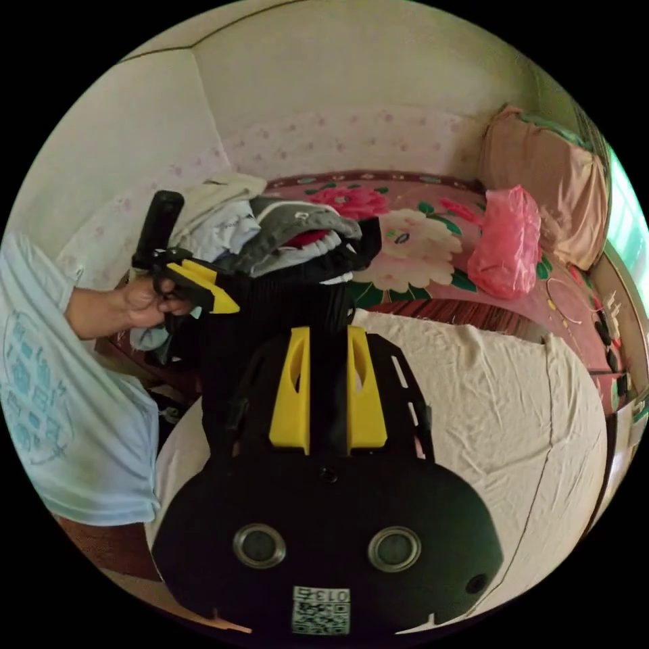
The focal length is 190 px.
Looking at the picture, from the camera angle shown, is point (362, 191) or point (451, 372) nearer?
point (451, 372)

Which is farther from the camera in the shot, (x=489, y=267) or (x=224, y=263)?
(x=489, y=267)

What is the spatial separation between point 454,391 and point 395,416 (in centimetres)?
29.7

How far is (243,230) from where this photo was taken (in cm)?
32.1

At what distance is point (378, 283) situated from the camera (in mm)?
577

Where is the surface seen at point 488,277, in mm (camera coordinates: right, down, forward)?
(552, -177, 480)

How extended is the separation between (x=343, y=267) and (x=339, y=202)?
0.767 m

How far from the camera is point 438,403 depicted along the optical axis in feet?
0.889

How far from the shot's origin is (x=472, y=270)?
532 millimetres

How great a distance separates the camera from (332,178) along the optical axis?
4.067ft

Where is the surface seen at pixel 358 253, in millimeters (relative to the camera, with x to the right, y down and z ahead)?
(95, -215, 498)

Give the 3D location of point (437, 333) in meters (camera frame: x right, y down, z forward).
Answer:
(0.223, 0.007, 0.336)

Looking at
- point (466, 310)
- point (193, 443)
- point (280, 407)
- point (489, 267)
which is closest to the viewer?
point (280, 407)

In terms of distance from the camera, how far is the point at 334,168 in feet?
4.373

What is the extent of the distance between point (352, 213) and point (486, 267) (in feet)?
2.205

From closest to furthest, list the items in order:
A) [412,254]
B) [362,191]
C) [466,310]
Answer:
[466,310] → [412,254] → [362,191]

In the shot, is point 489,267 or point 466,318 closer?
point 466,318

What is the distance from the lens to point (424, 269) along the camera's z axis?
58.0 cm

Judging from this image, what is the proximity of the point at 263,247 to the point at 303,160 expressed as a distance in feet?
5.499

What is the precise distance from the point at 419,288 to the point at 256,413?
59.9 cm

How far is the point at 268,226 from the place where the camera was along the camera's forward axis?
1.152ft

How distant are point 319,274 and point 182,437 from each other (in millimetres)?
476

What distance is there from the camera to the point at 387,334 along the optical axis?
0.353 metres
